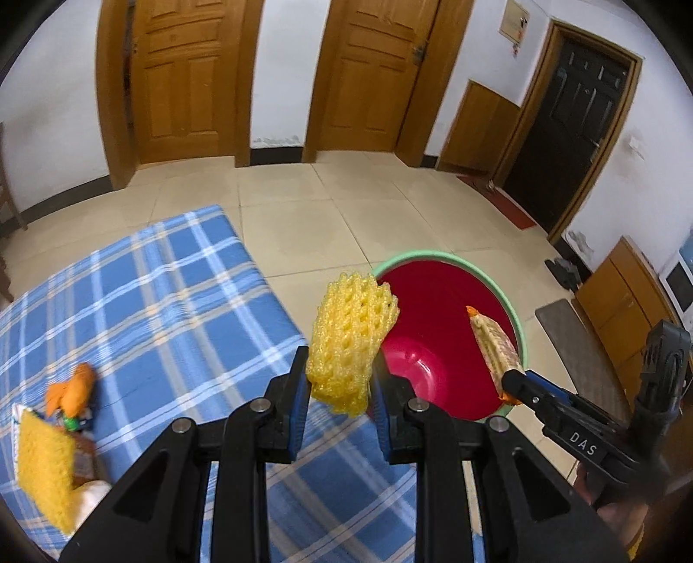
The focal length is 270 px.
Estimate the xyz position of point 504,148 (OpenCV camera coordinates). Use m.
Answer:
(1.563, -1.336, 1.987)

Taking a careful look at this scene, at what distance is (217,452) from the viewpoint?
0.060 metres

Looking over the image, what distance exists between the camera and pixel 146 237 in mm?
277

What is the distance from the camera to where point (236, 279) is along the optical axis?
0.262 meters

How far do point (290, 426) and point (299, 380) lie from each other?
2.4cm

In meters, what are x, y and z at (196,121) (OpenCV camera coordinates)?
(-0.986, -1.106, 1.339)

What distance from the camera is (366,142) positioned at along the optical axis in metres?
1.949

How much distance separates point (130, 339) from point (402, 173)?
6.527 ft

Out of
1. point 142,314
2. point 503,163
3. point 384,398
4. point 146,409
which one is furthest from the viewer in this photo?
point 503,163

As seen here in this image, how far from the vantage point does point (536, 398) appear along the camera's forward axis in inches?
5.57

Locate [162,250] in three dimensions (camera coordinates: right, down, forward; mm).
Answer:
(-219, -44, 269)

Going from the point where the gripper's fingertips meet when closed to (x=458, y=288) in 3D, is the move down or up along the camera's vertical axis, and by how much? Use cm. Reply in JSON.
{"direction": "up", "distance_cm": 3.2}

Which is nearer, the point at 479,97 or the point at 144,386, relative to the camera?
the point at 144,386

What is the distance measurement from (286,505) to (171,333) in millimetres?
177

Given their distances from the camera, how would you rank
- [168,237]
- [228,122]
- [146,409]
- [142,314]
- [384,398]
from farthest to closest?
1. [228,122]
2. [168,237]
3. [142,314]
4. [146,409]
5. [384,398]

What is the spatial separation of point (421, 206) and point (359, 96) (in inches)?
38.22

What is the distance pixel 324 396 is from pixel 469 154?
2.566 metres

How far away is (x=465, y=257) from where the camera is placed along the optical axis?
1.309m

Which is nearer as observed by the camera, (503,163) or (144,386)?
(144,386)

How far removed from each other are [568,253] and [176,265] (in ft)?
8.053

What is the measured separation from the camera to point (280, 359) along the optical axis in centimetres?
21.7

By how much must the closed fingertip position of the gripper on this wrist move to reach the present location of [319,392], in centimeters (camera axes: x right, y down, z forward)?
(-0.9, 0.9, -2.6)

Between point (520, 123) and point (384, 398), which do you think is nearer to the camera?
point (384, 398)

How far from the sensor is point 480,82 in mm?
1439

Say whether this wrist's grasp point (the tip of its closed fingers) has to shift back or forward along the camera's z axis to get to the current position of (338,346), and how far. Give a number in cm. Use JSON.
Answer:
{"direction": "back", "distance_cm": 2.2}

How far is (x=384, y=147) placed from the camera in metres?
2.051

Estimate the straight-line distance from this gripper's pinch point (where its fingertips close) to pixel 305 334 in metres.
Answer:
0.746
